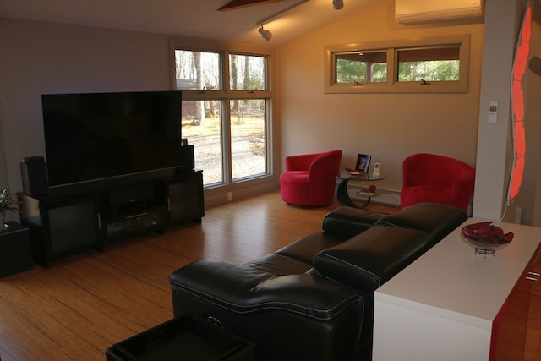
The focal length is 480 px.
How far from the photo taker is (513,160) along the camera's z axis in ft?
11.1

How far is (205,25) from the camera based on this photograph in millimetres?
5711

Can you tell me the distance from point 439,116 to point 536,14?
2268 millimetres

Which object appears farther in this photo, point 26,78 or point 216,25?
point 216,25

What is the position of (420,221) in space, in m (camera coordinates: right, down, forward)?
(0.82, 0.22, 2.62)

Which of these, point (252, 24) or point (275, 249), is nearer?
point (275, 249)

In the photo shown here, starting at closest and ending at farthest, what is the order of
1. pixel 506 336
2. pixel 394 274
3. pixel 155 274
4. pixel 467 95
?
1. pixel 506 336
2. pixel 394 274
3. pixel 155 274
4. pixel 467 95

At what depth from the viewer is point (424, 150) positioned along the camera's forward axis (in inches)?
245

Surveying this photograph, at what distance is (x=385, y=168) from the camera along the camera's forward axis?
21.6ft

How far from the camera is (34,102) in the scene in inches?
181

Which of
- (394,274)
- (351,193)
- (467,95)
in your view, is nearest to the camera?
(394,274)

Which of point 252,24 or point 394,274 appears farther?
point 252,24

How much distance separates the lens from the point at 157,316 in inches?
132

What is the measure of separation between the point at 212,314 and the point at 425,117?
4728 mm

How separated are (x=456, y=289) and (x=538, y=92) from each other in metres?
4.11

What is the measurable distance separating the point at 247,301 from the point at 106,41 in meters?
3.97

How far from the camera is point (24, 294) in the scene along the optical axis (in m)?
3.76

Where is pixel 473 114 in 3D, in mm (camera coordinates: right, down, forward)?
(2463, -799, 5773)

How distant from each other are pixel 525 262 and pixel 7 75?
14.5 ft

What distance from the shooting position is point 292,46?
7.24 meters

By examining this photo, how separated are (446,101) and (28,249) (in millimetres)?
4937

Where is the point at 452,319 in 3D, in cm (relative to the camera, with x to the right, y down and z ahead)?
(60, 46, 156)

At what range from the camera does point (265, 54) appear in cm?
716
